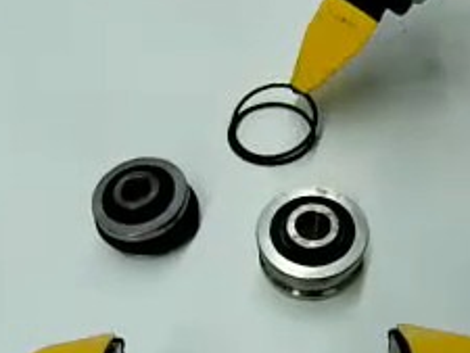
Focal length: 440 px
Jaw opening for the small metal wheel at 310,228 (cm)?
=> 3.9
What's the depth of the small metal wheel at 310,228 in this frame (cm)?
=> 15.9
